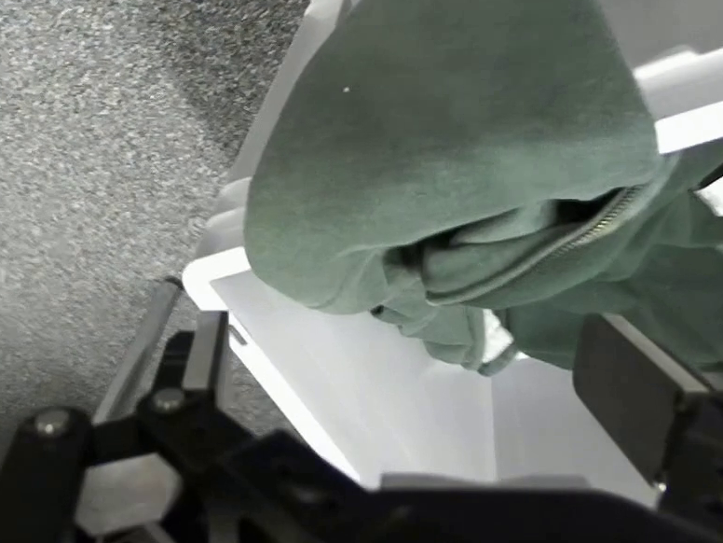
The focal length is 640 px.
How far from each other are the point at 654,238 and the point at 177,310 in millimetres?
1163

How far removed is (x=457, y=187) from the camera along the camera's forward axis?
11.34 inches

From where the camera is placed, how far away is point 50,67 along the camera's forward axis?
106.3 cm

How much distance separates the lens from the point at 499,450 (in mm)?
869

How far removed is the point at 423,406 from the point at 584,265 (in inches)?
12.08

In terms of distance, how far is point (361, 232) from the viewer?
30.6cm

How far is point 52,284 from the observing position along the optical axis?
4.675 ft

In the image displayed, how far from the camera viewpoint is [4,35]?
40.52 inches

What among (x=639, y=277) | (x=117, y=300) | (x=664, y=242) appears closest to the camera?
(x=664, y=242)

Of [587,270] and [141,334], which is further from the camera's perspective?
[141,334]

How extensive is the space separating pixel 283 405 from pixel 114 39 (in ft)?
2.82

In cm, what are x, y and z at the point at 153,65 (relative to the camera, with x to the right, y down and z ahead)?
(-35.5, -35.2, 104.6)

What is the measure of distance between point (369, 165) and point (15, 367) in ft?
5.53

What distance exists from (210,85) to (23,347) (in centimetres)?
97.7

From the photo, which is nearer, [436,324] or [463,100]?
[463,100]

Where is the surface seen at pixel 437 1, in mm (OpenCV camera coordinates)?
(42, -154, 369)

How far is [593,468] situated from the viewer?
801 millimetres

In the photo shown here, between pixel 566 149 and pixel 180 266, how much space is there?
1170 mm

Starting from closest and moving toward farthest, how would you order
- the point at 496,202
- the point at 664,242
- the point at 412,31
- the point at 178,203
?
the point at 496,202 → the point at 412,31 → the point at 664,242 → the point at 178,203

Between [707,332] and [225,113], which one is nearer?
[707,332]

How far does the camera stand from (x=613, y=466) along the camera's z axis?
2.606 feet

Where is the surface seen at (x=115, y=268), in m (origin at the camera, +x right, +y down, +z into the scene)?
(-0.547, -0.007, 1.366)

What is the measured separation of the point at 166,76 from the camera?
1058 millimetres
